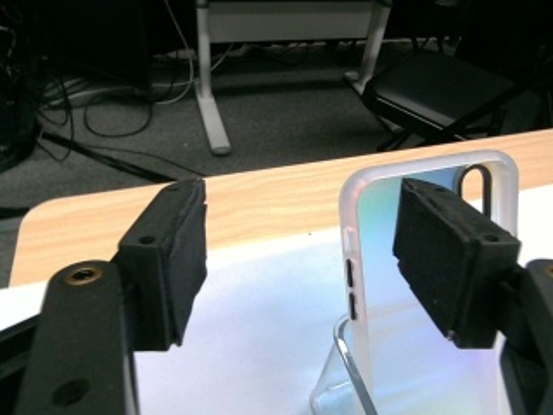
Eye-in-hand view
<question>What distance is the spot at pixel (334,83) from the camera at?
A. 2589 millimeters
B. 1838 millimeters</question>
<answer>B.</answer>
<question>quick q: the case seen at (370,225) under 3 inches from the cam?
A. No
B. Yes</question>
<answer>A.</answer>
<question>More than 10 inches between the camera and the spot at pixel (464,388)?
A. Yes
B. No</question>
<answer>B.</answer>
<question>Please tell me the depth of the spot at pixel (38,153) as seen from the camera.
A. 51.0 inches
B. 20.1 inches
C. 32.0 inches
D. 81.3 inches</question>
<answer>A.</answer>
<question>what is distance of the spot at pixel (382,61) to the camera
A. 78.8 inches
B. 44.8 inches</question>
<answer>A.</answer>
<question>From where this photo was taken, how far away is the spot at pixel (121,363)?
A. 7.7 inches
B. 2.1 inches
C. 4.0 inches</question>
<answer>B.</answer>
